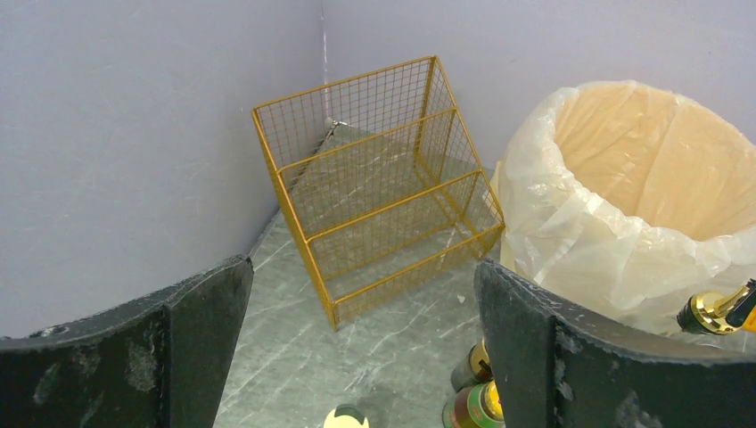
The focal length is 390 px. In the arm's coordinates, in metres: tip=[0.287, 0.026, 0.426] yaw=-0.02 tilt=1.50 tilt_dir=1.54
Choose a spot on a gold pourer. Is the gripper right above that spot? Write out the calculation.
Gold pourer: pixel (715, 312)
Spot straight below the gripper: (352, 403)
Error right in the picture ≈ 0.284 m
Error up in the picture ≈ 0.043 m
Picture right, in the arm's axes = (cos(yaw), sin(yaw)) = (cos(-0.02), sin(-0.02)) = (1.000, -0.020)
Picture up, in the arm's axes = (-sin(yaw), cos(yaw)) = (0.020, 1.000)
Move = error right × picture right + error up × picture up = 0.284 × (1.000, -0.020) + 0.043 × (0.020, 1.000) = (0.285, 0.037) m
Target = tip + move = (0.287, 0.026) + (0.285, 0.037) = (0.572, 0.063) m
Distance to move = √(0.285² + 0.037²) = 0.287 m
Lined up (within 0.02 m)? 0.287 ≥ 0.02, so no
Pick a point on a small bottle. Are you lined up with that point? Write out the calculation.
Small bottle: pixel (473, 410)
Spot straight below the gripper: (352, 403)
Error right in the picture ≈ 0.118 m
Error up in the picture ≈ -0.010 m
Picture right, in the arm's axes = (cos(yaw), sin(yaw)) = (cos(-0.02), sin(-0.02)) = (1.000, -0.020)
Picture up, in the arm's axes = (-sin(yaw), cos(yaw)) = (0.020, 1.000)
Move = error right × picture right + error up × picture up = 0.118 × (1.000, -0.020) + (-0.010) × (0.020, 1.000) = (0.118, -0.012) m
Target = tip + move = (0.287, 0.026) + (0.118, -0.012) = (0.405, 0.014) m
Distance to move = √(0.118² + (-0.012)²) = 0.119 m
Lined up (within 0.02 m)? 0.119 ≥ 0.02, so no
